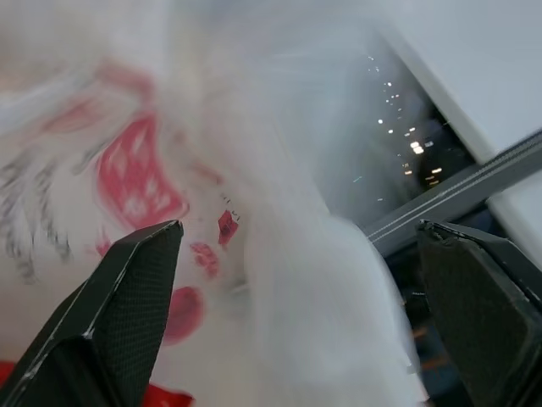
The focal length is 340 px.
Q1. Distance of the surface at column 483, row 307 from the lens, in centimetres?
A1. 7.1

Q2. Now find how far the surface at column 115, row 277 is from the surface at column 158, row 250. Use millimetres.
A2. 21

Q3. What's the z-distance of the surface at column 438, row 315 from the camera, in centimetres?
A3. 9.2

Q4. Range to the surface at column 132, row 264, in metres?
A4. 0.073

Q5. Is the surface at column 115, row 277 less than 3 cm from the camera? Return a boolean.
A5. False

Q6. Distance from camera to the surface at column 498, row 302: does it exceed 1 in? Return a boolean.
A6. True

